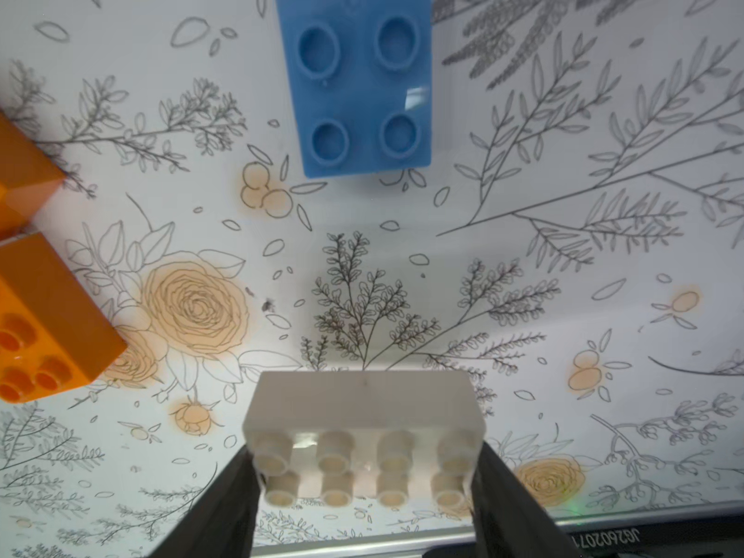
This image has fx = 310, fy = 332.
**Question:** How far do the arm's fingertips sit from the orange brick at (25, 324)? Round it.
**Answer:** 4 inches

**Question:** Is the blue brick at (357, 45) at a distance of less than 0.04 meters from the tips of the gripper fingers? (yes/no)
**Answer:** no

